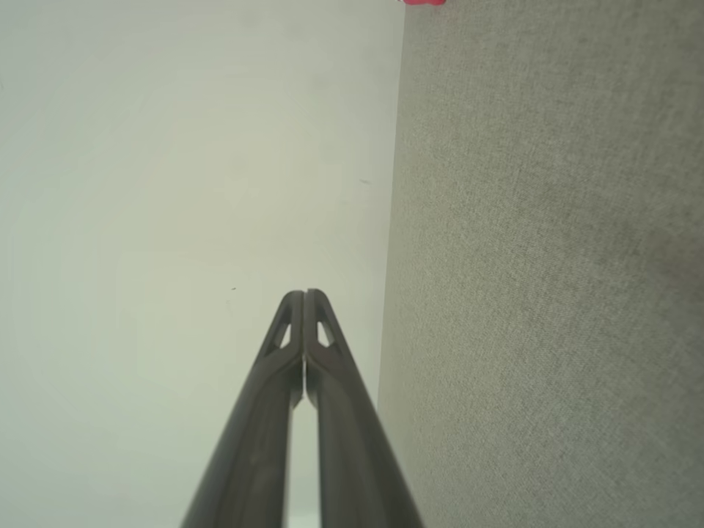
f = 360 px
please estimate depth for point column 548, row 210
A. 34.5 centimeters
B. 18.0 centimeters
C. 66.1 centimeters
B
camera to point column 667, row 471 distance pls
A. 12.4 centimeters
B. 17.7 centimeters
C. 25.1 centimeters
A
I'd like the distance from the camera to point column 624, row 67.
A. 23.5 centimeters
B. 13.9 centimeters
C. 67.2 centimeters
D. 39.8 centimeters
B
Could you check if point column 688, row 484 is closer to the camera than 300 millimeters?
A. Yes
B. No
A
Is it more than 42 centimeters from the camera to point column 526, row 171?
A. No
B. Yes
A
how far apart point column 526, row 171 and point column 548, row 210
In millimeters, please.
27 millimeters.
